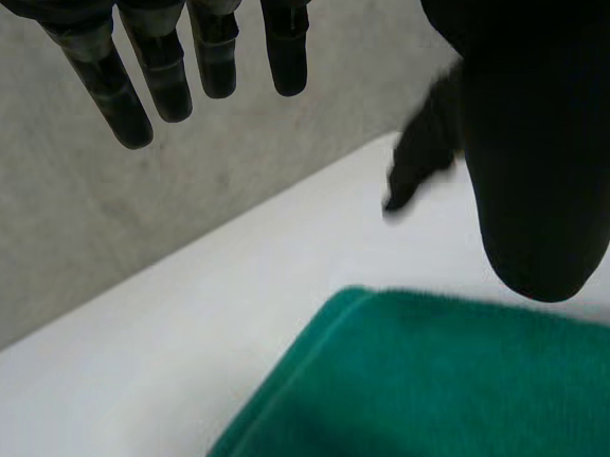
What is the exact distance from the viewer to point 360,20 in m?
0.906

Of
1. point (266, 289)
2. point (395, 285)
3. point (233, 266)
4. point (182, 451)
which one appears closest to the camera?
point (182, 451)

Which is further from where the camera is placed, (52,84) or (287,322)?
(52,84)

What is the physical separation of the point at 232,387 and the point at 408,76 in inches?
35.64

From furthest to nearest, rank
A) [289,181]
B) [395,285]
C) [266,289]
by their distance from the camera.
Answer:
[289,181]
[266,289]
[395,285]

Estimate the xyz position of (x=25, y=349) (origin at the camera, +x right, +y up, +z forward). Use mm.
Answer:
(-370, -161, 535)

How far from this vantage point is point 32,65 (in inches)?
21.79

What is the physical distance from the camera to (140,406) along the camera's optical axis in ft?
1.103

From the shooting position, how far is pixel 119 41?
61.7 centimetres

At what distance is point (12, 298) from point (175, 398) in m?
0.383

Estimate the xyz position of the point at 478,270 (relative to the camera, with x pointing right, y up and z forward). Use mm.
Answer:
(148, -36, 357)

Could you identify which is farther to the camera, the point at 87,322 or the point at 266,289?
the point at 87,322

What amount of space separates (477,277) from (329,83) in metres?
0.634

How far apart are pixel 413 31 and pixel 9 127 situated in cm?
87.4

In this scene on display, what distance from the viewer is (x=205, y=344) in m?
0.390

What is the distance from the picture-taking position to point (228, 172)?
2.457ft

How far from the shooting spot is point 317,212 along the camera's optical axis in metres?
0.630

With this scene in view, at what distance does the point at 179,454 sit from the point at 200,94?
22.77 inches

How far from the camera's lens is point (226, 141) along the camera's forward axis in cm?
74.0

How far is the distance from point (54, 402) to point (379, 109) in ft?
2.756

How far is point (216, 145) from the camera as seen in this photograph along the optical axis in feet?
2.393

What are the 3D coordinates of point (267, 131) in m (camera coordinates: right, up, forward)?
(-0.071, 0.184, 0.791)
